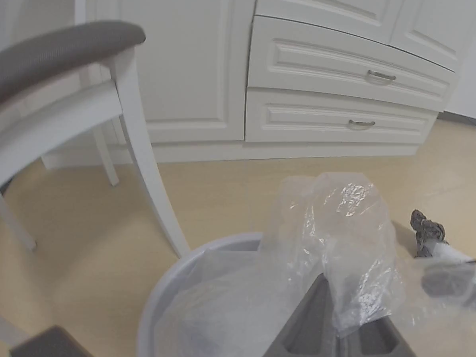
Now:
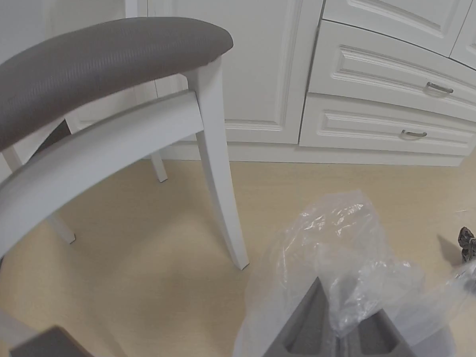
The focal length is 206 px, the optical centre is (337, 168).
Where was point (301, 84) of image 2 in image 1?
[240, 79]
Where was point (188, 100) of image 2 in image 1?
[108, 88]
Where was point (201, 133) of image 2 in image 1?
[122, 118]
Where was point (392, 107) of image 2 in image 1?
[334, 97]
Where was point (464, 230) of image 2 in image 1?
[416, 213]
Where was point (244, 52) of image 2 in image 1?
[183, 52]
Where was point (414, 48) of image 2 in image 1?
[350, 37]
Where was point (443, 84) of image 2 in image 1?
[385, 72]
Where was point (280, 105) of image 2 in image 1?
[222, 102]
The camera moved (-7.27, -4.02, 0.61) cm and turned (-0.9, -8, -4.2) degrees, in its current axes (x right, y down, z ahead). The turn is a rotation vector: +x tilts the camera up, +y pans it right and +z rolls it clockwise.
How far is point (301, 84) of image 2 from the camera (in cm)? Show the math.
Match in image 1: (240, 79)
Lens distortion: too large to triangulate
Depth by eye ≈ 50.6 cm
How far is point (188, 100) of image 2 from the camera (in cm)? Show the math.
Match in image 1: (108, 88)
Lens distortion: too large to triangulate
Depth by eye ≈ 15.2 cm
